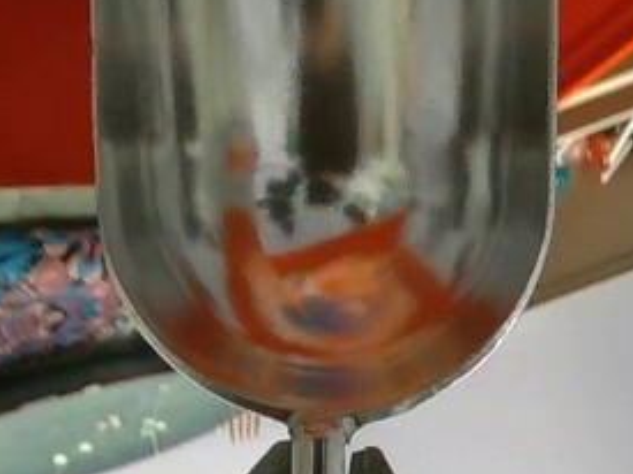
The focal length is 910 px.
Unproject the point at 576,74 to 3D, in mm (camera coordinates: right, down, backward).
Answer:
(49, -30, -172)

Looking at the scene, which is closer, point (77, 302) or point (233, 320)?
point (233, 320)

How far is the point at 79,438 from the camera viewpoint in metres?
0.546

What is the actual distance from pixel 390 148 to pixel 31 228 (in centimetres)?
19.0

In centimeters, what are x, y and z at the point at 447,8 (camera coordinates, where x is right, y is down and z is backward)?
(1.6, -2.8, -11.3)

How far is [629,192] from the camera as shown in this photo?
34.9cm

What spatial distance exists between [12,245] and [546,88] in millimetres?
196

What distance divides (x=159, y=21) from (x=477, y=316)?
5.3cm

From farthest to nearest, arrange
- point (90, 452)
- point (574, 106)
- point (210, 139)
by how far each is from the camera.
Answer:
point (90, 452) → point (574, 106) → point (210, 139)

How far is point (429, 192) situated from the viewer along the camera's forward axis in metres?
0.116

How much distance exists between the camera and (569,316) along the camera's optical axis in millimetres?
617

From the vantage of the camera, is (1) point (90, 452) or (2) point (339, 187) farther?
(1) point (90, 452)

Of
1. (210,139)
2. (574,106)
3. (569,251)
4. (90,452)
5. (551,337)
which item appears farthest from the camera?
(551,337)

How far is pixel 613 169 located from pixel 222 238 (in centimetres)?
26.9

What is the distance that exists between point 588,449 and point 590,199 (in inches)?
12.27

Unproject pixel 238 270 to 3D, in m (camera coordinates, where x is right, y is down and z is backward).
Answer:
(-0.010, 0.004, -0.115)

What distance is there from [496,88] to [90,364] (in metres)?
0.320

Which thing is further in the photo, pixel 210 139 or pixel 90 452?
pixel 90 452

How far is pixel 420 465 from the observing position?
28.87 inches

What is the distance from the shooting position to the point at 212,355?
0.377ft

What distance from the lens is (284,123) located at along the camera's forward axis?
0.112 meters

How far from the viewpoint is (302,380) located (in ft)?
0.370

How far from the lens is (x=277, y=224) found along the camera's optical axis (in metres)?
0.114
